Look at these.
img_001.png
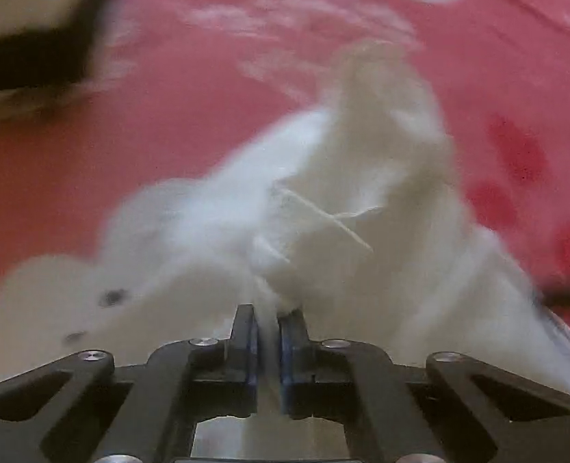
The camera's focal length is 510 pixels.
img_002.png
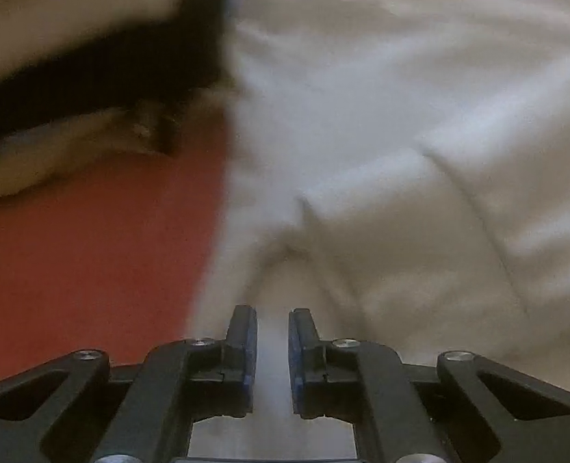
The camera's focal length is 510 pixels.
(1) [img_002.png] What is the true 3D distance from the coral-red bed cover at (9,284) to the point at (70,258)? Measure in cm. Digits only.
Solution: 3.4
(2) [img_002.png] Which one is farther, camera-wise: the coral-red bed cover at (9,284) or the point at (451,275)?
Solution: coral-red bed cover at (9,284)
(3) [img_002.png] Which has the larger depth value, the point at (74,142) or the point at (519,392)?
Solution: point at (74,142)
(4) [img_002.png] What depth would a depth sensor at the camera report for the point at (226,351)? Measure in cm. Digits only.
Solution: 10.7
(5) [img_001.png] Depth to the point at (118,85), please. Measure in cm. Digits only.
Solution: 35.1
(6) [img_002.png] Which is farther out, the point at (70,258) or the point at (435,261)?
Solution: point at (70,258)
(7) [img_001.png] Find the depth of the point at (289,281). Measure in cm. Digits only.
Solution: 13.9
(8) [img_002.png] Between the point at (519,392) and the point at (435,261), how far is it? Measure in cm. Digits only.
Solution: 10.6
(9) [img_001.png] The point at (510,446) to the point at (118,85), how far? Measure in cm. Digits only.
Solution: 35.1
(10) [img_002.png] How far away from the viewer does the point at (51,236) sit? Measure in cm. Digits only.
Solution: 23.3
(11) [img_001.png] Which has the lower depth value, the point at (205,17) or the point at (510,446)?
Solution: point at (510,446)
